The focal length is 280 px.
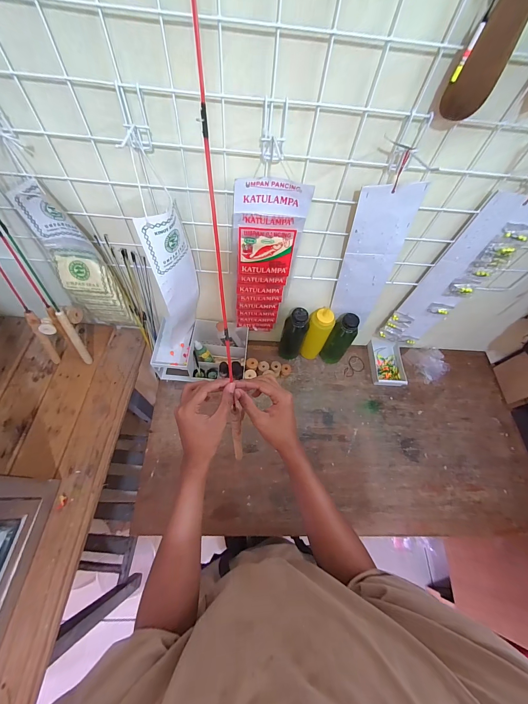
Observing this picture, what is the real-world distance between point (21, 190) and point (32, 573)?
0.641 metres

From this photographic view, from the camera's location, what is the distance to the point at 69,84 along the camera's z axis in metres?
0.328

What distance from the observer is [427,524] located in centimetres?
66.6

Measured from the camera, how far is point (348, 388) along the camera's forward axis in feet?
2.680

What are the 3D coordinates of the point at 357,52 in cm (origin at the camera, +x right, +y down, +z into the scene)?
(10.3, -32.9, 31.0)

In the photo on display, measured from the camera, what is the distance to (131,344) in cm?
72.1

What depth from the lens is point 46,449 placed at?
0.593 metres

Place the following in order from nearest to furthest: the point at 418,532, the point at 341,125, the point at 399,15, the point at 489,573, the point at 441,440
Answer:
the point at 399,15
the point at 341,125
the point at 418,532
the point at 441,440
the point at 489,573

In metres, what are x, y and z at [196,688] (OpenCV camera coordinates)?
(-0.053, 0.264, 0.221)

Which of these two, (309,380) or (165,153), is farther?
(309,380)

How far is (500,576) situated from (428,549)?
432mm

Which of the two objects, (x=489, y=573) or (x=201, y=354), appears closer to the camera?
(x=201, y=354)

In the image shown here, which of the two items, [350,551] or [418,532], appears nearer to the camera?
[350,551]

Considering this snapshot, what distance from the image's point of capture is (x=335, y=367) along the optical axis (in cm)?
82.8

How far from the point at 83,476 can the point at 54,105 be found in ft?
2.009

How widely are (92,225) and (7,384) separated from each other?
0.445m

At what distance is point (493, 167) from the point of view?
0.408 m

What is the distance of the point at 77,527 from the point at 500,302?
3.440 feet

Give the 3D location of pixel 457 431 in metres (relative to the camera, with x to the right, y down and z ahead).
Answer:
(0.522, 0.214, 0.760)

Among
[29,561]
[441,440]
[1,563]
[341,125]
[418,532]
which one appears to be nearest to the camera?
[341,125]

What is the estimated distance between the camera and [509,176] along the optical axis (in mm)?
410

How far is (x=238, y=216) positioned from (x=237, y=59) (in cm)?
17.9

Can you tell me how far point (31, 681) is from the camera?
439mm
